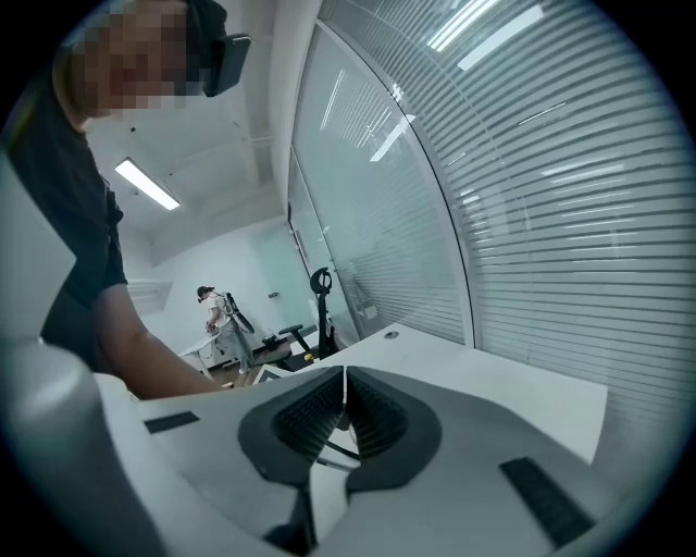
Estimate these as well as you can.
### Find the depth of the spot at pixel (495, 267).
About 0.31 m.

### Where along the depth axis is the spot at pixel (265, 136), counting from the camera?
About 1.66 m.

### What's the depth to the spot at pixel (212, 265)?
About 2.38 m.

